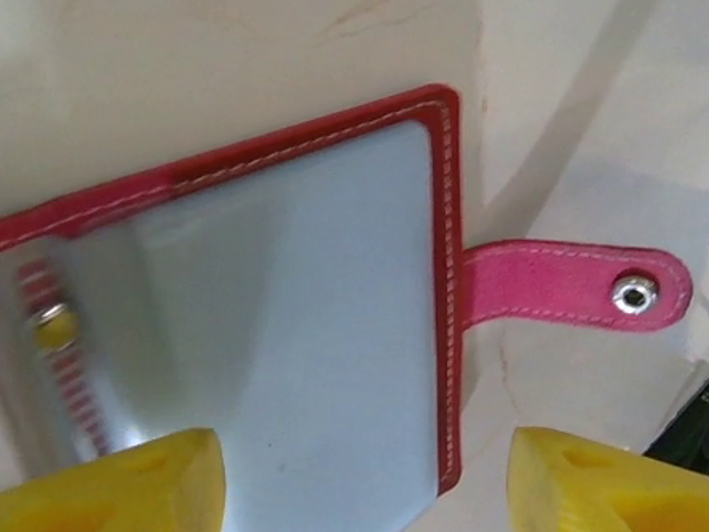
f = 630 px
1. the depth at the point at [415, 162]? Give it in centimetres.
11.4 cm
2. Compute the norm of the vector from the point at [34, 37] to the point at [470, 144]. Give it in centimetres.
8.6 cm
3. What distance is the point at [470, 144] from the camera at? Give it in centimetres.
13.1 cm
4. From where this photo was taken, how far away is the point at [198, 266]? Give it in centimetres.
9.0 cm
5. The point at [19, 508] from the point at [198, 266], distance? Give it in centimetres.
3.6 cm
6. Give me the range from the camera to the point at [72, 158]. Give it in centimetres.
7.9 cm
